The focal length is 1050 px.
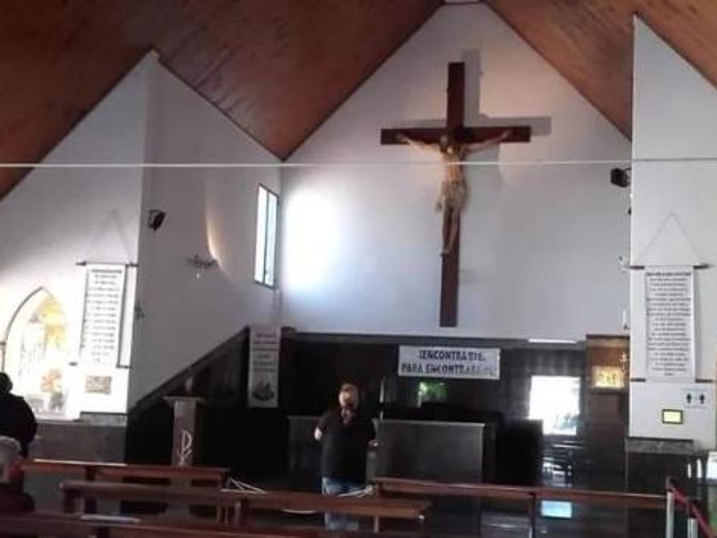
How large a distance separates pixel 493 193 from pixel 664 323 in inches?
195

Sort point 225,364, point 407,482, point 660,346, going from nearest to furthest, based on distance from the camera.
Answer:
point 407,482, point 660,346, point 225,364

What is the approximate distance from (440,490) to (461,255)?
6685 mm

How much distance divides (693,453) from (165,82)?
6249mm

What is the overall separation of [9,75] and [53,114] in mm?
947

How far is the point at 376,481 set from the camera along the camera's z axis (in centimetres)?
735

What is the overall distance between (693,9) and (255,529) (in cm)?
566

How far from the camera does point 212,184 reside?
12.2 meters

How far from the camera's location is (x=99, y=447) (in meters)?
9.96

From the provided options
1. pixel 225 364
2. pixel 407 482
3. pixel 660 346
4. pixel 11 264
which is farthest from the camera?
pixel 225 364

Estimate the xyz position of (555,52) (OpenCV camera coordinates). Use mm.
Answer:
(2401, -2642, 12709)

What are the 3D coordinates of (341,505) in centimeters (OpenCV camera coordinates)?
(-10, 136, 607)

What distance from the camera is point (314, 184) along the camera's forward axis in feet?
46.9

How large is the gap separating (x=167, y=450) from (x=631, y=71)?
6207 millimetres

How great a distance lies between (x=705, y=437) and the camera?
28.6 feet

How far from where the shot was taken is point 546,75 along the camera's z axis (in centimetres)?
1345

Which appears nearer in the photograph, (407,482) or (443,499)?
(407,482)

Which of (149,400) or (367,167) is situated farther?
(367,167)

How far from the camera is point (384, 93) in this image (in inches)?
553

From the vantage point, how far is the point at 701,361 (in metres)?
8.84

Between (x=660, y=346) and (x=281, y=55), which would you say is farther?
(x=281, y=55)

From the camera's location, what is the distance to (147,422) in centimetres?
1040

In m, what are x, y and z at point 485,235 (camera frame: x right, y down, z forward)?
(1.66, -0.43, 13.61)
